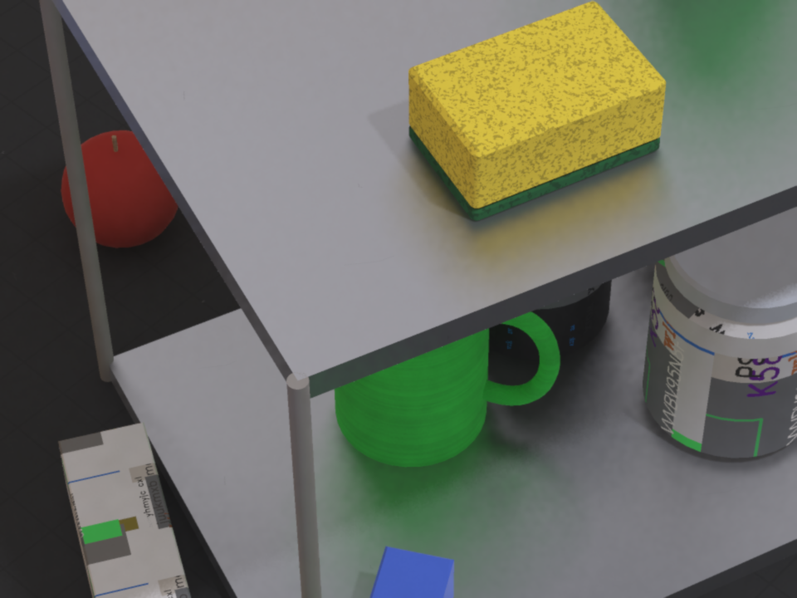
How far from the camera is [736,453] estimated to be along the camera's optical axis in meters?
1.183

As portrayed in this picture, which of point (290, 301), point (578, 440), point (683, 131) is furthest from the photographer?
point (578, 440)

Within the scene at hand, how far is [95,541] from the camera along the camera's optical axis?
1129mm

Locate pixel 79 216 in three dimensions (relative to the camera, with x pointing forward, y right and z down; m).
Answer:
(1.152, -0.155, -0.040)

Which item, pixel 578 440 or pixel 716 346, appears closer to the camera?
pixel 716 346

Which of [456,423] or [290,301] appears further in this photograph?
[456,423]

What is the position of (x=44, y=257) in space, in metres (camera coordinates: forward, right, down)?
(1.305, -0.195, -0.023)

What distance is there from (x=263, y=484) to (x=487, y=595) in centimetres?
12.9

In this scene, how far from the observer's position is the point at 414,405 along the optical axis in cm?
115.4

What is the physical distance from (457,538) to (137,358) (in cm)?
20.2

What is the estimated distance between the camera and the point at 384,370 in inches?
44.79

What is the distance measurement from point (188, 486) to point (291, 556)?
0.068m

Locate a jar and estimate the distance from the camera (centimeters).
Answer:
(727,341), 112.2 centimeters

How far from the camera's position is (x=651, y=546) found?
1158 millimetres

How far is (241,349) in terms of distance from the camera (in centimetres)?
124.3

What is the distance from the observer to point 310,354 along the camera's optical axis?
35.19 inches

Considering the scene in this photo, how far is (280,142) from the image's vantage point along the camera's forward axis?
96.8 centimetres

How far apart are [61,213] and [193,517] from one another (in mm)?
237
